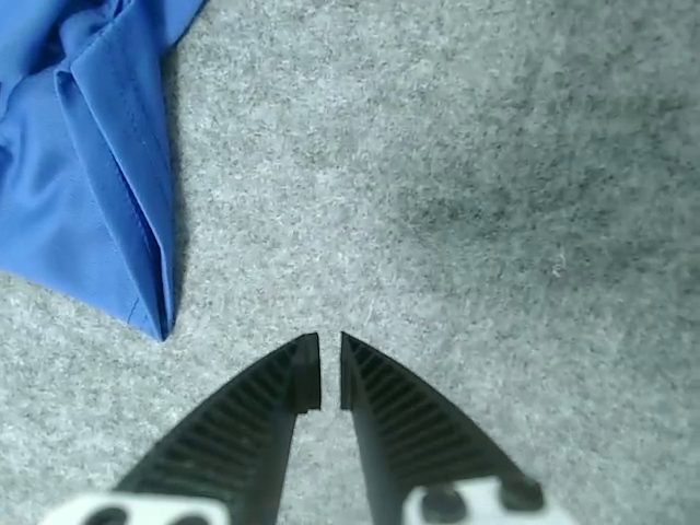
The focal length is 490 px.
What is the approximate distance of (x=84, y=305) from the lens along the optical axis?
0.617ft

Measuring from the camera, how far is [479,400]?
0.171 meters

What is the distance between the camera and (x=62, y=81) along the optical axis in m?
0.147

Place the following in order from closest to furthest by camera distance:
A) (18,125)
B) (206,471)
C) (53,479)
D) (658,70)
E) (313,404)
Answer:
(206,471), (313,404), (658,70), (18,125), (53,479)

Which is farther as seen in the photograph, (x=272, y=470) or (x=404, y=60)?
(x=404, y=60)

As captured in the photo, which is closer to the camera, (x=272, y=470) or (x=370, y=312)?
(x=272, y=470)

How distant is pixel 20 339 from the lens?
0.639 ft

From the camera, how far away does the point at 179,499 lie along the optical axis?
0.077 m

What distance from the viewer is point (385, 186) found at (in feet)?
0.529

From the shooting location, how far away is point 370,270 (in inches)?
6.59

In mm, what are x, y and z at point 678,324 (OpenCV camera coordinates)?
(103, 19, 155)

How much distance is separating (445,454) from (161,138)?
132mm

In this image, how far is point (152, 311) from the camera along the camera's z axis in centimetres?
17.5

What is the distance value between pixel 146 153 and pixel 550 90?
0.127 m

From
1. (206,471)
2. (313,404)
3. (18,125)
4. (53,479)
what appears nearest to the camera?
(206,471)

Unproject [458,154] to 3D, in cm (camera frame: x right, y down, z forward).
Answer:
(3.5, -3.4, 15.6)

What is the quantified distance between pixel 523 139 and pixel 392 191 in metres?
0.043

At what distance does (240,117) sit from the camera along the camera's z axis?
0.540 feet

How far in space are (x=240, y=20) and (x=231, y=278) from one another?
8.5cm

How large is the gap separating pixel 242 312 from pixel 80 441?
3.63 inches

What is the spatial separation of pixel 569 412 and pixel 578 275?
47mm

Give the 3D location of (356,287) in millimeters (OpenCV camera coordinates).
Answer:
(3, 8, 169)

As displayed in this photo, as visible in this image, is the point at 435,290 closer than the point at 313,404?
No
